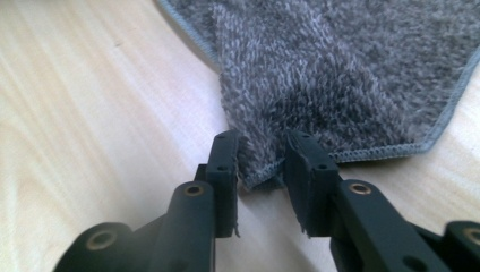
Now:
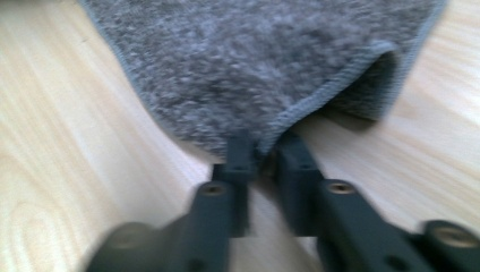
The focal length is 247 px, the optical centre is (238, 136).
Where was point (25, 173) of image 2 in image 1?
[54, 212]
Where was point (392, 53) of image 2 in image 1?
moved
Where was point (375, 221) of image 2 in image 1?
on the gripper
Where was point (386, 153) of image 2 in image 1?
hidden
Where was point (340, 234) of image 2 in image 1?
on the gripper
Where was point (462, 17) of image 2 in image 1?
out of view
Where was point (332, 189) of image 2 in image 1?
on the gripper
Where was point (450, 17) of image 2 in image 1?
out of view
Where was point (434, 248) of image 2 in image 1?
on the gripper
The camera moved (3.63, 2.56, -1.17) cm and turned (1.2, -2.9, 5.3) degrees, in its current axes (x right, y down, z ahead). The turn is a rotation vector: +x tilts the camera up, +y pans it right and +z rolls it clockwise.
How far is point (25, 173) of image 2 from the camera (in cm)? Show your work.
Match in image 1: (54, 212)
Lens distortion: small
With the camera's turn undone = (54, 212) rotated by (-1.2, 2.9, -5.3) degrees = (79, 231)
Shift in y = 231 − 173 = 58 px
Pixels from centre = 231 − 136 = 95 px
Depth = (focal length × move down − pixels from centre × move ahead) / shift = (247 × 2.56 − 95 × (-1.17)) / 58 = (632.32 − (-111.15)) / 58 = 743.47 / 58 = 12.8 cm
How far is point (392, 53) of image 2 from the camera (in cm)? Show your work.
Match in image 1: it moved, so can't triangulate
Depth ≈ 8.9 cm
